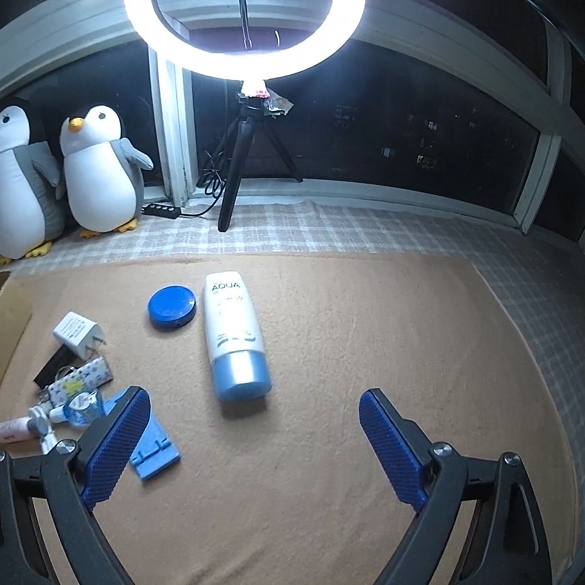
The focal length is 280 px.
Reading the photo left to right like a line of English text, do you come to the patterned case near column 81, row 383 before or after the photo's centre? before
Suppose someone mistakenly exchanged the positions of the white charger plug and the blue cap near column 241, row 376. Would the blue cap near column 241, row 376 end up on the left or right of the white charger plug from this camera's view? left
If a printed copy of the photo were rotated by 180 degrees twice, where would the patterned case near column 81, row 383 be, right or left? left
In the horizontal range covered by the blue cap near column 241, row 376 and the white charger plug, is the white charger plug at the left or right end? left
